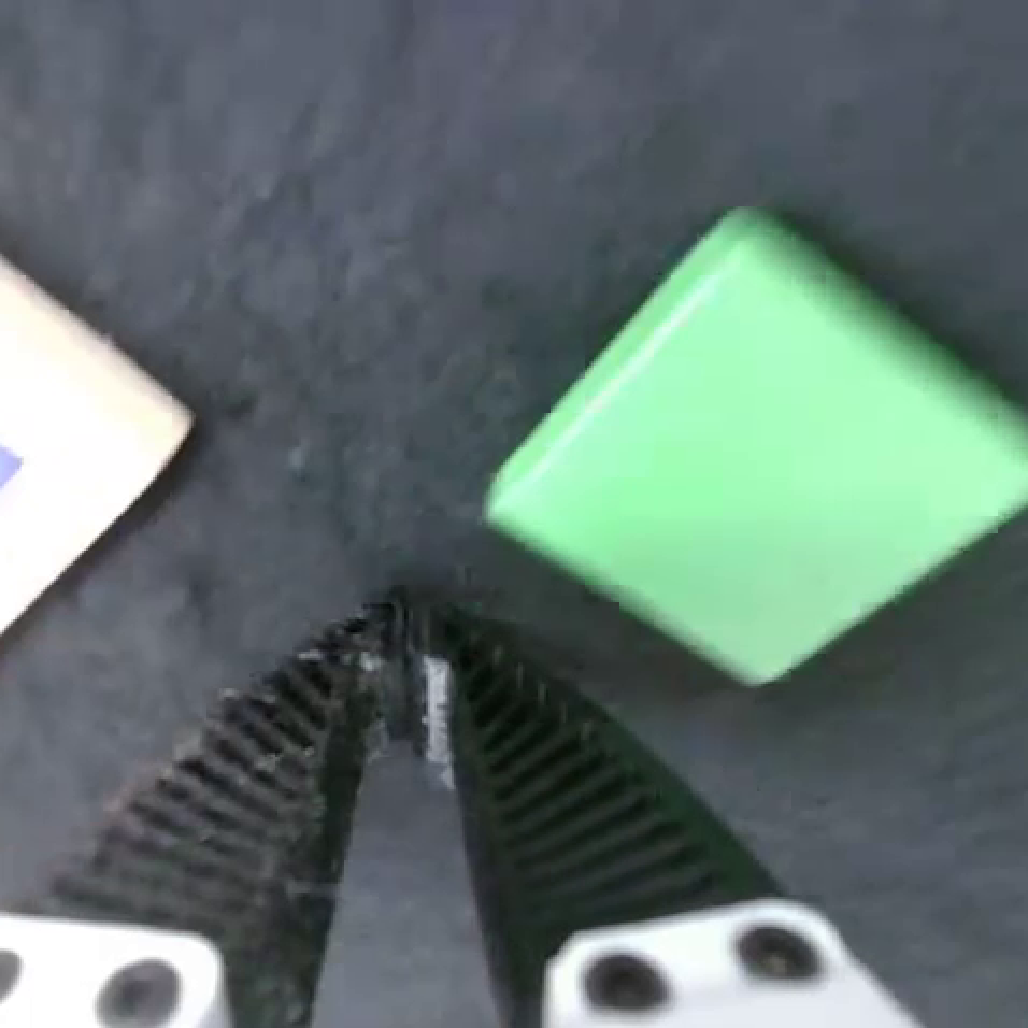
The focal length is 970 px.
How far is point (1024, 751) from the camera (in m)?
0.12
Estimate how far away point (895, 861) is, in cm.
14.1
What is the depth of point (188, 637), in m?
0.14
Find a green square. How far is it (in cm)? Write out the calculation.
Pixel: (773, 441)
Edge pixels: (662, 629), (900, 321)
Apparent span = √((900 - 662)² + (629 - 321)²) = 389 px
Physical span ≈ 3.9 cm
Depth = focal length · physical span / apparent span = 970 · 3.9 / 389 = 9.7 cm
